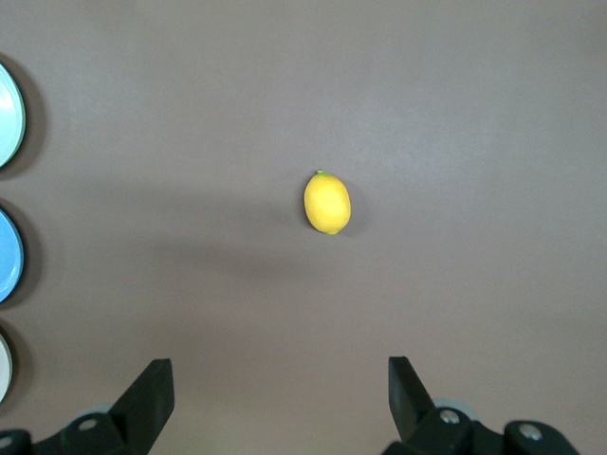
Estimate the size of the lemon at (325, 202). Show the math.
True size ≈ 7.6 cm
Edges: (307, 184), (346, 223)
Size in pixels = √((346 − 307)² + (223 − 184)²) = 55 px
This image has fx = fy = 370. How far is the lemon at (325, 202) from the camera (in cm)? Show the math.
Distance from the camera = focal length × true size ÷ size in pixels = 370 × 7.6 ÷ 55 = 51.1 cm
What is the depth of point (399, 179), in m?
0.547
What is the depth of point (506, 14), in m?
0.505
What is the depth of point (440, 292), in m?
0.569
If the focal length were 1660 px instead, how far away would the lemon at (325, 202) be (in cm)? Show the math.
Distance from the camera = focal length × true size ÷ size in pixels = 1660 × 7.6 ÷ 55 = 229.4 cm
